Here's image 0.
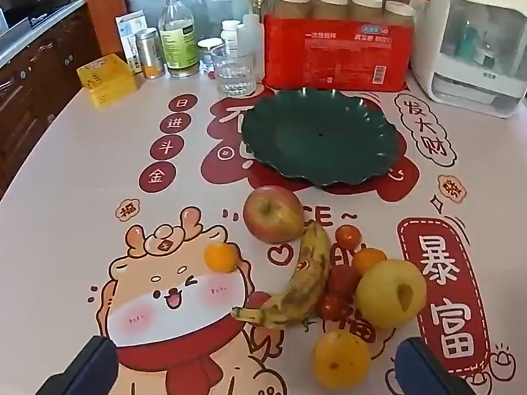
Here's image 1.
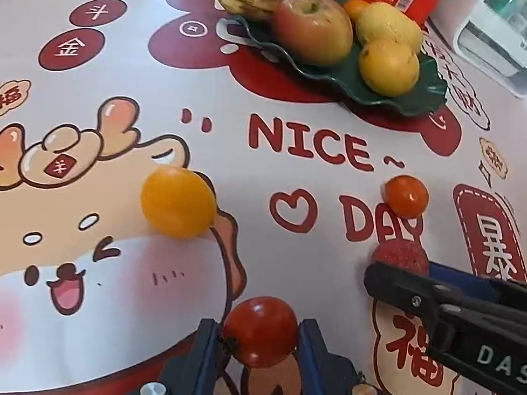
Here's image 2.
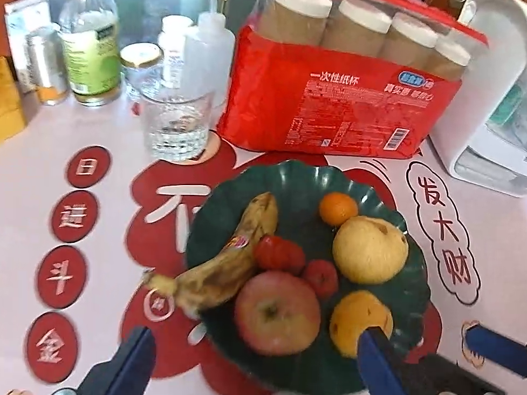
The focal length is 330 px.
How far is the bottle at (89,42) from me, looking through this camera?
29.9 centimeters
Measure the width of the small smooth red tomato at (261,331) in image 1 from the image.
2.7 centimeters
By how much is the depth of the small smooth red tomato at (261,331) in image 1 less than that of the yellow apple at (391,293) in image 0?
16.6 centimeters
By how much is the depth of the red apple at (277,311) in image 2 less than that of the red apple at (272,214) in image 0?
11.6 centimeters
